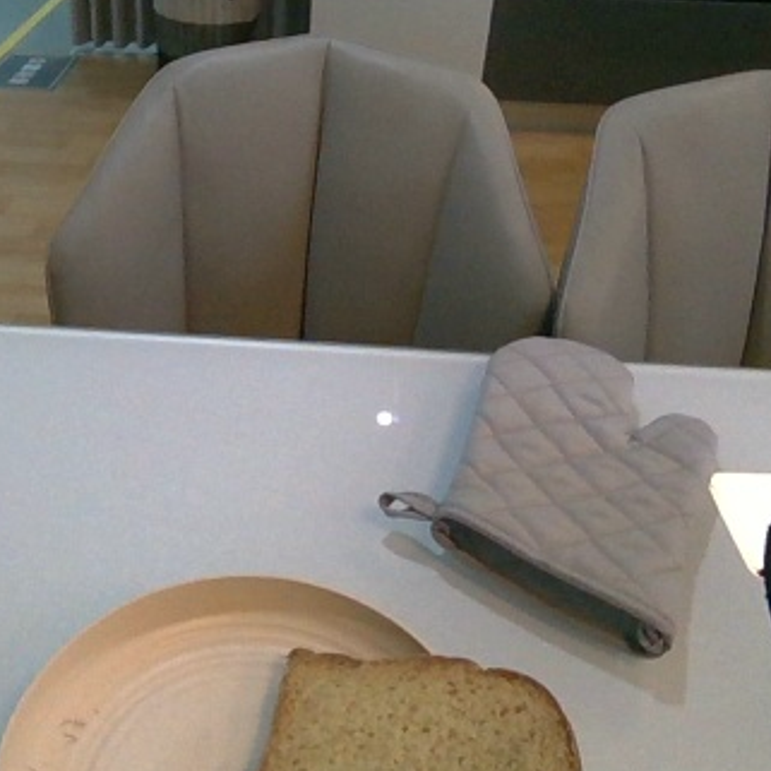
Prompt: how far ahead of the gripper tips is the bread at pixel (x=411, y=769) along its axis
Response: 18.1 centimetres

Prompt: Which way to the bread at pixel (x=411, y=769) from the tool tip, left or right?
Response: right

